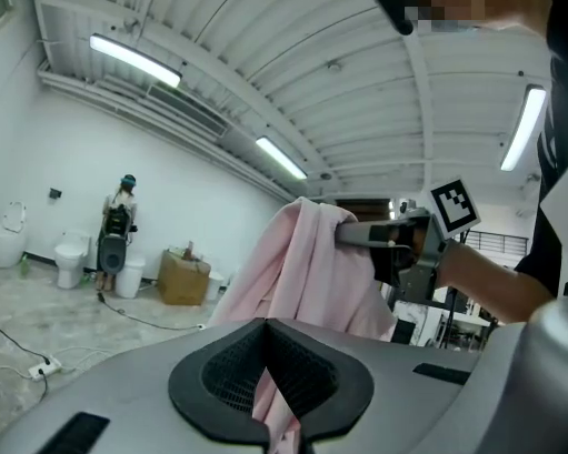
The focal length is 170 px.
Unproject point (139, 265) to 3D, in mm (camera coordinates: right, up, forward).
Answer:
(-1826, -480, 1652)

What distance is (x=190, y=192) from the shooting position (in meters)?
2.781

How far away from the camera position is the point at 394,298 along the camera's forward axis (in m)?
2.733

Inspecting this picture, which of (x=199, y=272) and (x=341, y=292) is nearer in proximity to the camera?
(x=341, y=292)

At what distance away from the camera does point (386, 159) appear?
98.81 inches

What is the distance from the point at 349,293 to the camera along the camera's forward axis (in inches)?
8.01

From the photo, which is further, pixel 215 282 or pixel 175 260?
pixel 215 282

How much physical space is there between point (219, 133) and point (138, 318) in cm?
277.4

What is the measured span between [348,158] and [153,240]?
11.811 ft

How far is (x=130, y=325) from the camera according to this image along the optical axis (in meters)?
1.087

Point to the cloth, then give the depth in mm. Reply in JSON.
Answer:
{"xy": [307, 276], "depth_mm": 193}

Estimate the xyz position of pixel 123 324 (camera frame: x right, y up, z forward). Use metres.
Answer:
(-1.530, -0.942, 1.047)

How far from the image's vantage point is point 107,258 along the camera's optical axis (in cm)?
135.3

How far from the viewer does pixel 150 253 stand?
2267mm

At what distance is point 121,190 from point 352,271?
2546 mm

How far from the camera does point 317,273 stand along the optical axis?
19.4 centimetres

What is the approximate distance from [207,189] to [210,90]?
1.748 m

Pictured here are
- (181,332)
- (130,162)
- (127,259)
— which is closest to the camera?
(181,332)
